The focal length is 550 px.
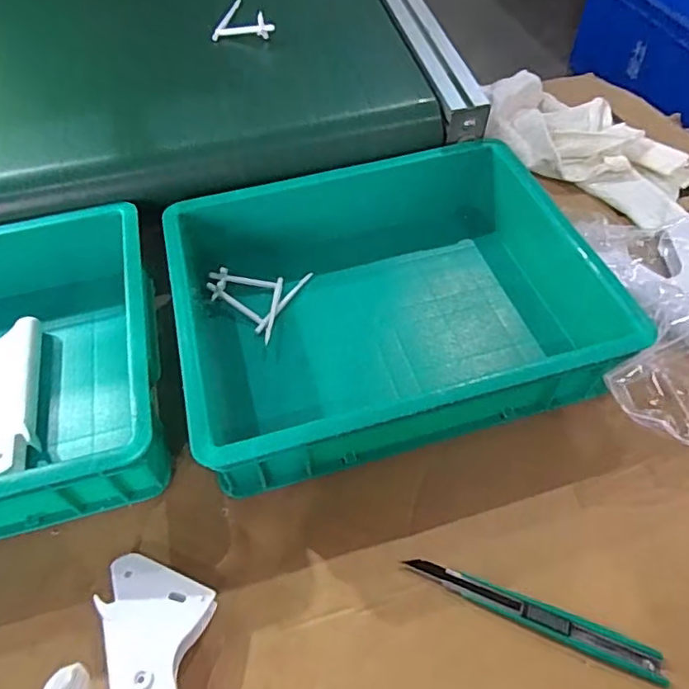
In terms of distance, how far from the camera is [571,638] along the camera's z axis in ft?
1.219

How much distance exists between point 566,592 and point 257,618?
20.4 cm

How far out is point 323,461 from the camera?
1.400ft

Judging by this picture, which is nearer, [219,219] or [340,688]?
[340,688]

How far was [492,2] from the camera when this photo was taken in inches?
81.09

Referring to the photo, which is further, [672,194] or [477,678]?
[672,194]

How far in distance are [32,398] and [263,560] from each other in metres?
0.233

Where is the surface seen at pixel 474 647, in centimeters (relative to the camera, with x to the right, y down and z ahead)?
(8.1, 18.8, 37.1)

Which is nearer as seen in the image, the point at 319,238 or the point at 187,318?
the point at 187,318

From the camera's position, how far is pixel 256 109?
1.732ft

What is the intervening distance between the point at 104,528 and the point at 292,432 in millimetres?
169

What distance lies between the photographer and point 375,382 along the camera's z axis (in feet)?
1.627

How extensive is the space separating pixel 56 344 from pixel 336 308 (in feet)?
0.856

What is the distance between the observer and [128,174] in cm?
49.1

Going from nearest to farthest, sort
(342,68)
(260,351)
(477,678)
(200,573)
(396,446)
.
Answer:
1. (477,678)
2. (200,573)
3. (396,446)
4. (260,351)
5. (342,68)

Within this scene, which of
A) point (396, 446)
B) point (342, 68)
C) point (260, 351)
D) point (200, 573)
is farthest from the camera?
point (342, 68)

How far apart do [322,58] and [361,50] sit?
0.139 ft

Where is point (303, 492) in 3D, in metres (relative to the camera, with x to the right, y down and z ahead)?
(-0.032, 0.109, 0.426)

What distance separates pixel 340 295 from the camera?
1.774 feet

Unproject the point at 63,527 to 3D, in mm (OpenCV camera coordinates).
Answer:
(-209, 134, 417)

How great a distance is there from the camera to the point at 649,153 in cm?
61.1

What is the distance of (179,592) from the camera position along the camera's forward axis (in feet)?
1.226

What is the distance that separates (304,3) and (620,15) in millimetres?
1598
